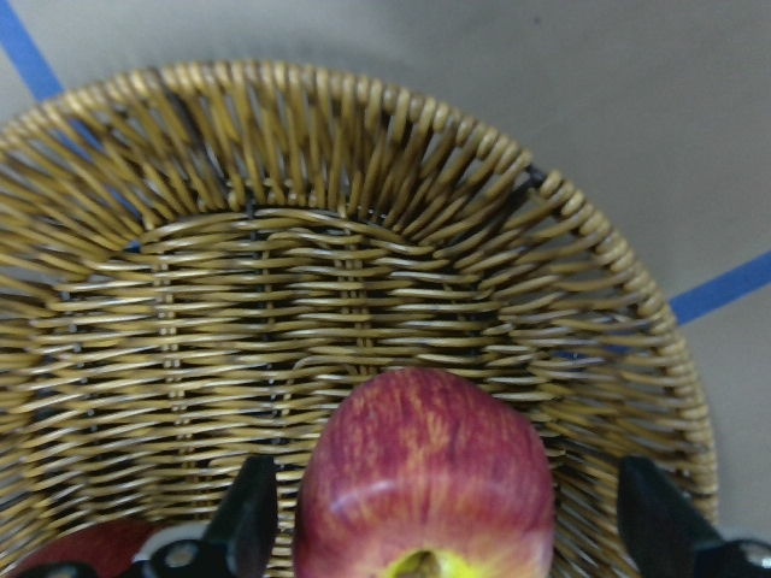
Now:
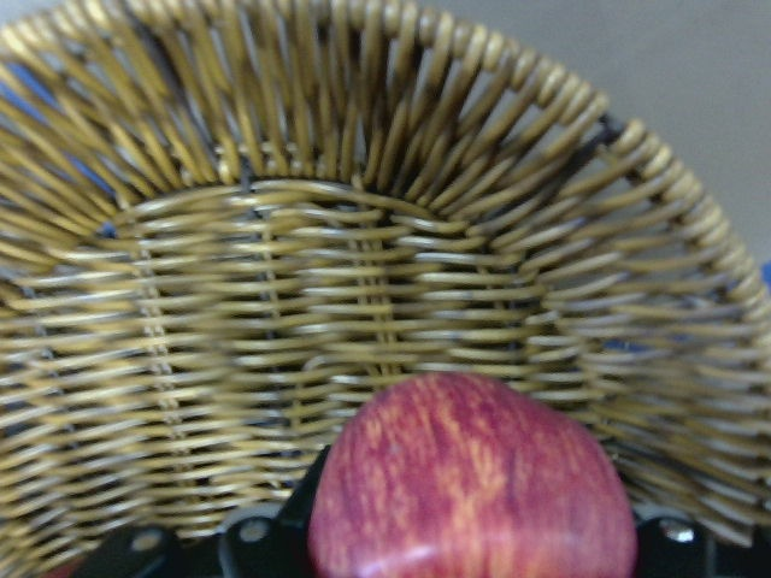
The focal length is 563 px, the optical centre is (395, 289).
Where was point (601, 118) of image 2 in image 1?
[527, 168]
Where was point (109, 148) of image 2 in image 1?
[139, 181]
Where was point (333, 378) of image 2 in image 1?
[318, 376]
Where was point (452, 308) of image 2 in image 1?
[421, 319]
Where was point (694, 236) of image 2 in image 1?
[607, 263]
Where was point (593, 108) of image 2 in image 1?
[520, 161]
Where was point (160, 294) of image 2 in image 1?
[175, 301]
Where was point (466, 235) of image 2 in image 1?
[433, 257]
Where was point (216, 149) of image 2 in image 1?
[226, 183]
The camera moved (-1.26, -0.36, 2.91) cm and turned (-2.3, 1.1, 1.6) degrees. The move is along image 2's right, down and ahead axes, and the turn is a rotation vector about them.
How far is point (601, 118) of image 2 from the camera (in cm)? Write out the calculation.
Same point in image 1: (527, 168)
Lens distortion: small
Corrected for the turn = (527, 168) rotated by (2.3, -1.1, -1.6) degrees = (513, 141)
Shift in x = 513 - 601 = -88 px
Pixels from centre = 513 - 395 = 118 px
Depth = (focal length · move right - pixels from centre · move ahead) / shift = (563 · (-1.26) - 118 · 2.91) / (-88) = (-709.38 - 343.38) / (-88) = -1052.76 / (-88) = 12.0 cm
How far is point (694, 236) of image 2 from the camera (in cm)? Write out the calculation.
Same point in image 1: (607, 263)
Lens distortion: small
Corrected for the turn = (607, 263) rotated by (2.3, -1.1, -1.6) degrees = (594, 235)
Shift in x = 594 - 694 = -100 px
Pixels from centre = 594 - 395 = 199 px
Depth = (focal length · move right - pixels from centre · move ahead) / shift = (563 · (-1.26) - 199 · 2.91) / (-100) = (-709.38 - 579.09) / (-100) = -1288.47 / (-100) = 12.9 cm
